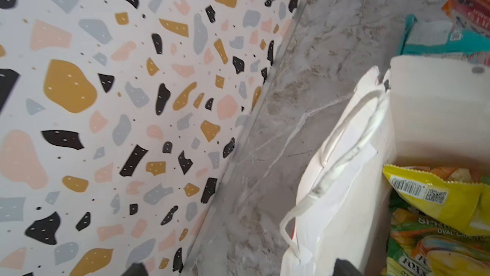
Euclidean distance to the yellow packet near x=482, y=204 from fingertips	26 cm
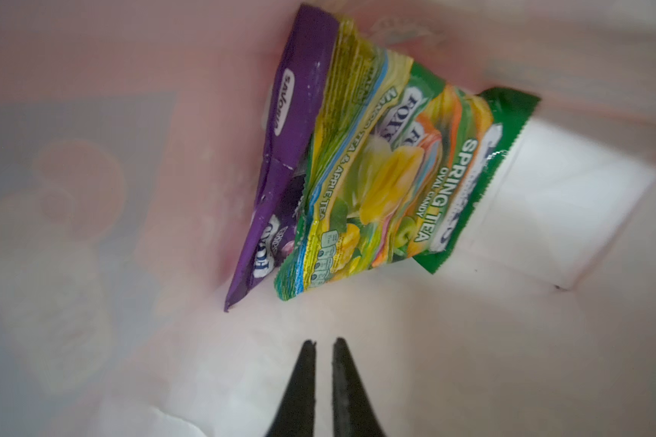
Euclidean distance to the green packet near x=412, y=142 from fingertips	10 cm
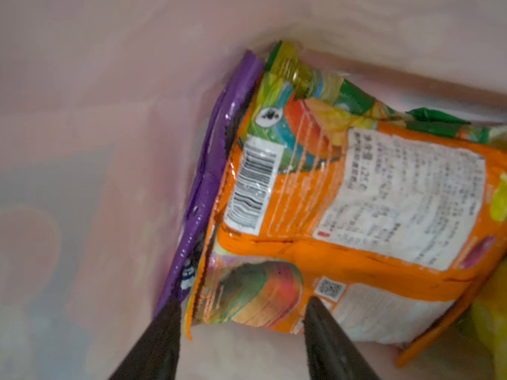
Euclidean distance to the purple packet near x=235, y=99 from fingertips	8 cm
